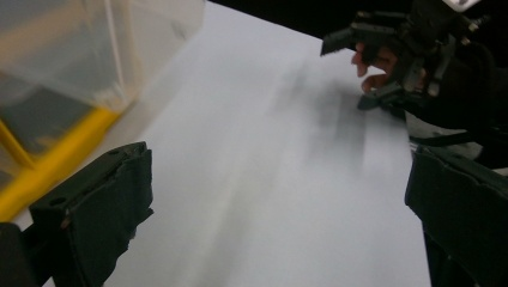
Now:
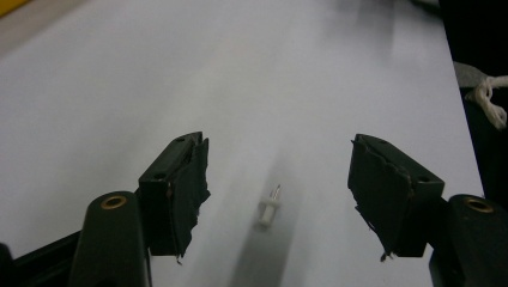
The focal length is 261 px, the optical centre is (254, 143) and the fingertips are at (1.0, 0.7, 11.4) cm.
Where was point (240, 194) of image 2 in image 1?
out of view
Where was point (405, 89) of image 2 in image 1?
[373, 198]
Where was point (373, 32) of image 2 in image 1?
[348, 143]
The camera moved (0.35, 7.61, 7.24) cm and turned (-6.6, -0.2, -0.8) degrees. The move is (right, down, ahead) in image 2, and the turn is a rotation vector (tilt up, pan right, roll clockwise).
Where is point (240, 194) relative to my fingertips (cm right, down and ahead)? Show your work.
Same point in image 1: out of view, so can't triangulate
Depth ≈ 13.9 cm
Right of the camera = (x − centre x) × depth ÷ focal length = (240 − 254) × 13.9 ÷ 261 = -0.7 cm
Down from the camera = (y − centre y) × depth ÷ focal length = (194 − 143) × 13.9 ÷ 261 = 2.7 cm
From the fingertips = (right, down, depth) − fingertips = (-0.7, 2.7, 13.9) − (1.0, 0.7, 11.4) = (-1.7, 2.0, 2.5) cm
Between the fingers? no
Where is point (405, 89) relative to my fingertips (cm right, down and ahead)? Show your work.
Same point in image 1: (373, 198)
Lens distortion: small
With the camera's turn undone = (373, 198) rotated by (6.6, 0.2, 0.8) degrees = (371, 169)
Parallax in y = 169 − 89 = 80 px
Pixels from centre = 169 − 143 = 26 px
Depth = (focal length × move down − pixels from centre × move ahead) ÷ parallax = (261 × 7.61 − 26 × 7.24) ÷ 80 = (1986.21 − 188.24) ÷ 80 = 1797.97 ÷ 80 = 22.5 cm
Right of the camera ≈ 13.2 cm
Down from the camera ≈ -4.8 cm
From the fingertips = (right, down, depth) − fingertips = (13.2, -4.8, 22.5) − (1.0, 0.7, 11.4) = (12.2, -5.5, 11.1) cm
Between the fingers? no
